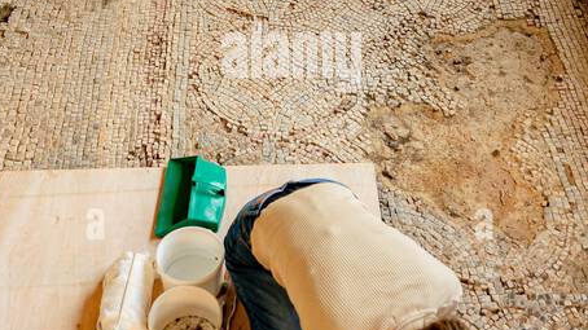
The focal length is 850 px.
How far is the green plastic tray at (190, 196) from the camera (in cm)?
287.7
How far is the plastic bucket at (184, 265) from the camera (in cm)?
269.1
